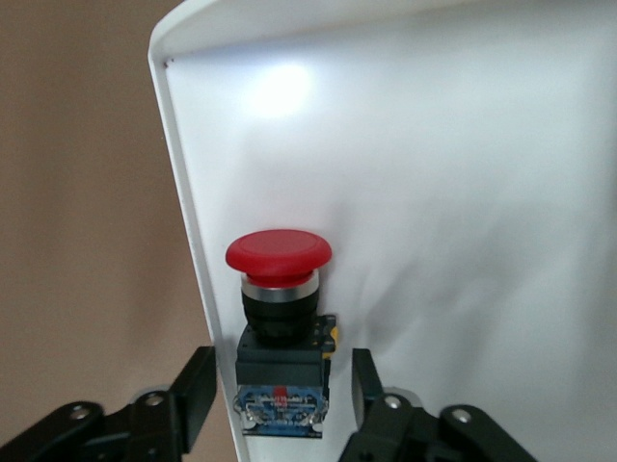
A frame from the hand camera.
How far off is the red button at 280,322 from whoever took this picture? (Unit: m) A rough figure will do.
0.14
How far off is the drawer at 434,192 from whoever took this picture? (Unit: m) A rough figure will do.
0.15
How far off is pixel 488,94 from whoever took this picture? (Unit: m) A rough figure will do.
0.13
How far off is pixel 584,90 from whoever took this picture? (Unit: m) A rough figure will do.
0.13
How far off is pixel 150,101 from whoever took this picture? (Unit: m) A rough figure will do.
0.21
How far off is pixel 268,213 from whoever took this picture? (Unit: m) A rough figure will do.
0.16
